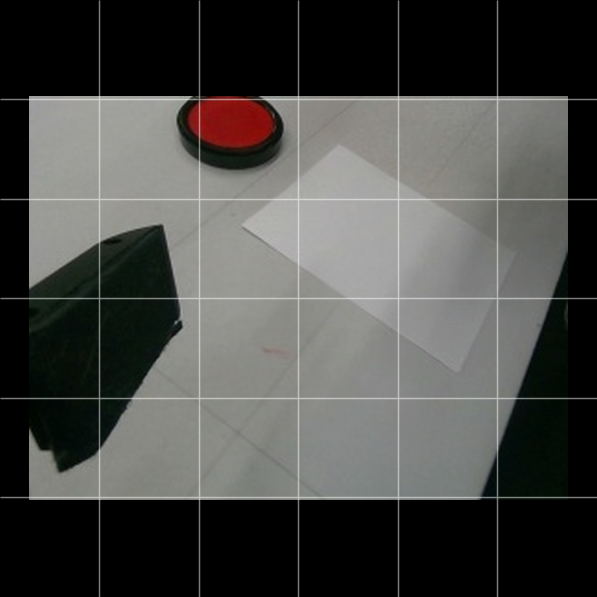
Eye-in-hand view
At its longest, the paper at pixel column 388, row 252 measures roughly 0.147 metres.
